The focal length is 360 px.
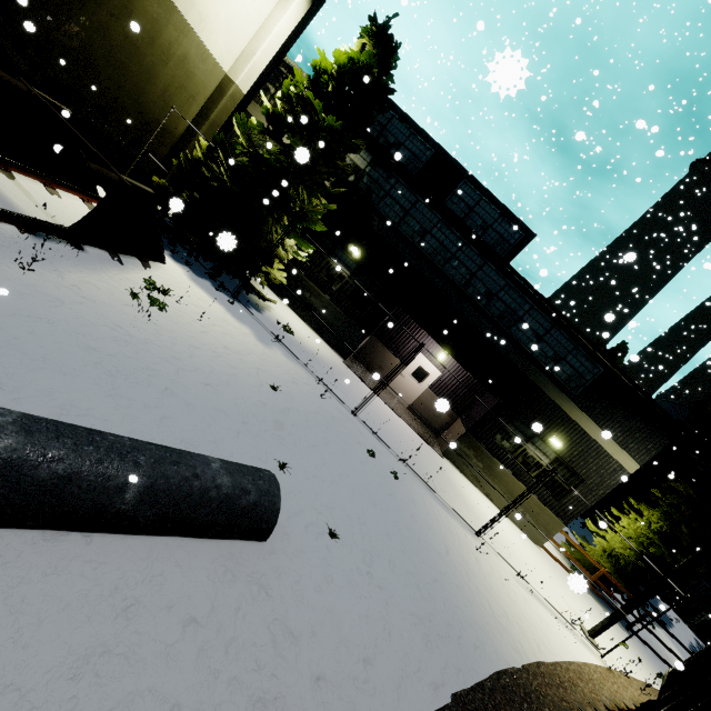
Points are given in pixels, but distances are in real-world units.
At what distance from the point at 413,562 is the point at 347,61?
44.1 feet

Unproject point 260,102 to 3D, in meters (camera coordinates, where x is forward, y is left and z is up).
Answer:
(15.42, 4.12, 10.96)

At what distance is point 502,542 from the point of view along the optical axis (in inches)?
489

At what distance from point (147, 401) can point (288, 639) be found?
11.4 ft

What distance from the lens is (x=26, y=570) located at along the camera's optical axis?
270 centimetres

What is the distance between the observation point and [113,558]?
3.20 metres

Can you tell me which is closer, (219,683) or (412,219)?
(219,683)

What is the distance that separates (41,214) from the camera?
6.57 meters

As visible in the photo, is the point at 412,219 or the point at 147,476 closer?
the point at 147,476

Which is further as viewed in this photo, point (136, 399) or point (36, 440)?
point (136, 399)

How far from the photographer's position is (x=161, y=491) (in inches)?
141

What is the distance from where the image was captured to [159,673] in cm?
281

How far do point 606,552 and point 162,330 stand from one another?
20.9 m

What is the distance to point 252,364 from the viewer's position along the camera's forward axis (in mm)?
8578

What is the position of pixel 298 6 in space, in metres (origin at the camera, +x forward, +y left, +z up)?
(11.66, 1.88, 11.46)

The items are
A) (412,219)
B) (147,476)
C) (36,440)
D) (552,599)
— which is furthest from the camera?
(412,219)

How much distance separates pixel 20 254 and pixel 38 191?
9.25 feet

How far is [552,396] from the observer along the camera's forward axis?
49.4 ft

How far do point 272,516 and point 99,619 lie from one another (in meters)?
2.03

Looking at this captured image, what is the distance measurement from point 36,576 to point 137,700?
1.19 m

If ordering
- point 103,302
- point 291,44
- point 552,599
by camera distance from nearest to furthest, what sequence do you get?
1. point 103,302
2. point 291,44
3. point 552,599

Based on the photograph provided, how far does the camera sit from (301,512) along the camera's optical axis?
5.62m

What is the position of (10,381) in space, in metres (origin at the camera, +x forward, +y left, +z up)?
(3.76, 3.65, -0.28)
